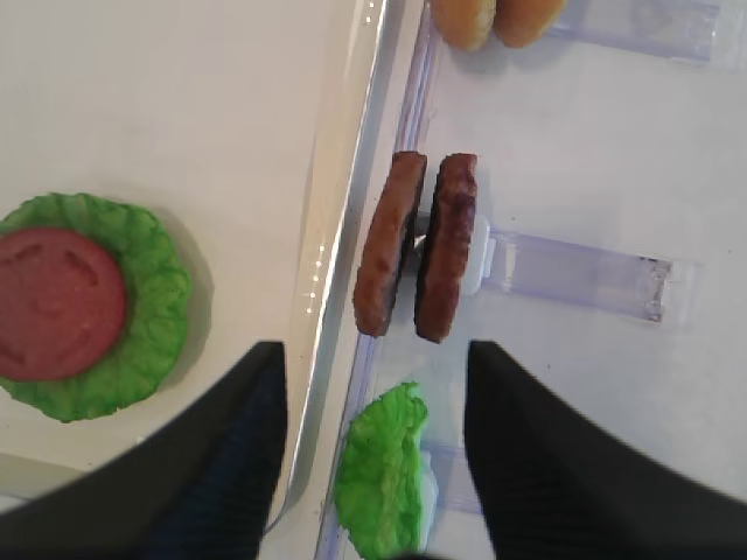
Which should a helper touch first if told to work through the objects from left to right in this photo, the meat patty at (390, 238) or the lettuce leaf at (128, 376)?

The lettuce leaf.

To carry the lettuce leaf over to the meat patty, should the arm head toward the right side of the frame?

Yes.

